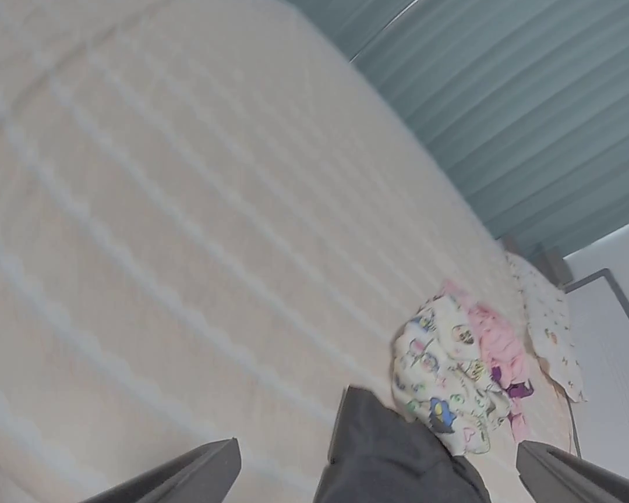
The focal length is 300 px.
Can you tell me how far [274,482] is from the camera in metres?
0.210

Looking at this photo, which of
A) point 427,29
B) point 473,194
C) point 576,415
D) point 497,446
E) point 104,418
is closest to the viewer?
point 104,418

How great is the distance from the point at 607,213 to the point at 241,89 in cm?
196.7

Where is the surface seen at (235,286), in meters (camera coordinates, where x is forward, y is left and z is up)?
(0.305, 0.080, -0.034)

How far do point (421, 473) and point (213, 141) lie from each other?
481 millimetres

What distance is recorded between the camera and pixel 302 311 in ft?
1.121

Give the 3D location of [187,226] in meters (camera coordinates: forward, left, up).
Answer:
(0.306, 0.128, 0.027)

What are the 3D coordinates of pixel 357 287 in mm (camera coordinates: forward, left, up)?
(429, -61, -51)

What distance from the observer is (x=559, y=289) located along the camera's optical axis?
129.7 cm

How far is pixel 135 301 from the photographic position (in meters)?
0.234

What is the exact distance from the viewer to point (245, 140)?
0.439 meters

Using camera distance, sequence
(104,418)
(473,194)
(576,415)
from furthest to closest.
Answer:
(473,194), (576,415), (104,418)

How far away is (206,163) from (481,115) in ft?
4.881

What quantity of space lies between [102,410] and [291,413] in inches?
6.32

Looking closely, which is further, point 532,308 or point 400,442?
point 532,308

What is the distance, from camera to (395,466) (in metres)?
0.254

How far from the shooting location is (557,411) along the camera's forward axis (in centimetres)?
77.5

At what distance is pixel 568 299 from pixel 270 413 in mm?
1667

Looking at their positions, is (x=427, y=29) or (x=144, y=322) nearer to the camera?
(x=144, y=322)

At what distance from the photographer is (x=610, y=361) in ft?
2.716

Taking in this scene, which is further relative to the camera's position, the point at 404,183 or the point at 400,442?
the point at 404,183

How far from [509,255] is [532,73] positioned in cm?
92.7

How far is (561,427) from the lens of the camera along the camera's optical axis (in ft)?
2.418
